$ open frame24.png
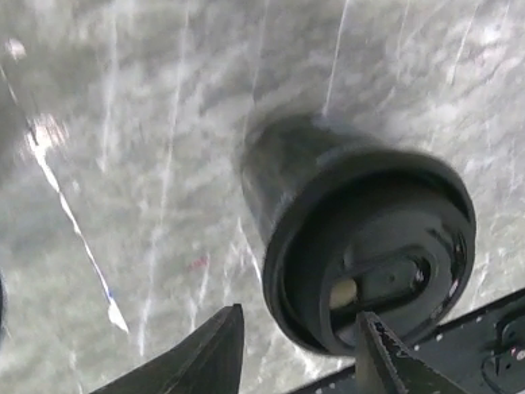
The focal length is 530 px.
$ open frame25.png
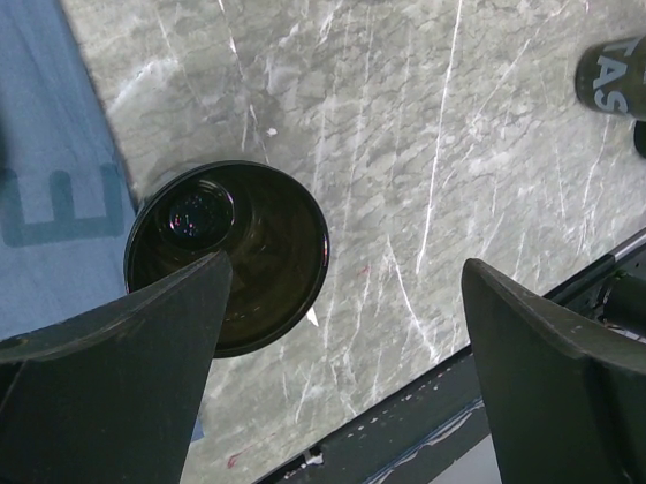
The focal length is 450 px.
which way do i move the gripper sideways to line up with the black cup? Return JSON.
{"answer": "right"}
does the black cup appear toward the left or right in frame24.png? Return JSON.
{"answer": "right"}
